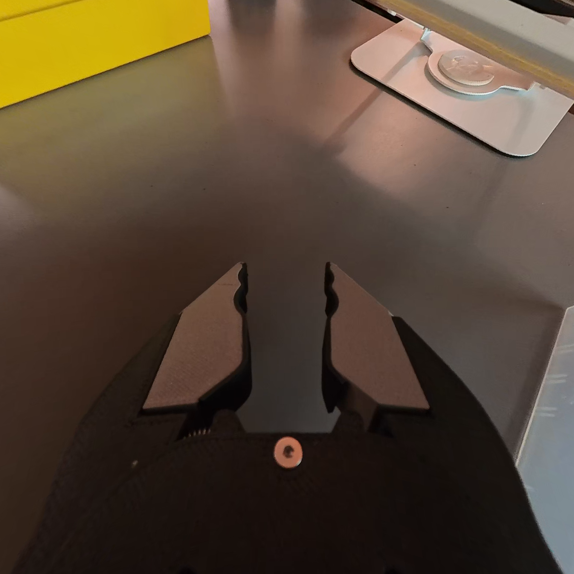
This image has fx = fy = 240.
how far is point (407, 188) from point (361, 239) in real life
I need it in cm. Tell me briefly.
Just about 7.2 cm.

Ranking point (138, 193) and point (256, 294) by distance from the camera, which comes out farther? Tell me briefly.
Point (138, 193) is further away.

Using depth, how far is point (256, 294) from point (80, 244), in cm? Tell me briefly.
Straight line: 13.4 cm.

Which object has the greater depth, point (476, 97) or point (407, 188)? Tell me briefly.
Point (476, 97), I'd say.

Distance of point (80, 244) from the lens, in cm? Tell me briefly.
17.6 cm from the camera.

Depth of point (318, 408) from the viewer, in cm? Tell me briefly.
About 14.5 cm from the camera.

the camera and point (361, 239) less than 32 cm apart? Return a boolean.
true

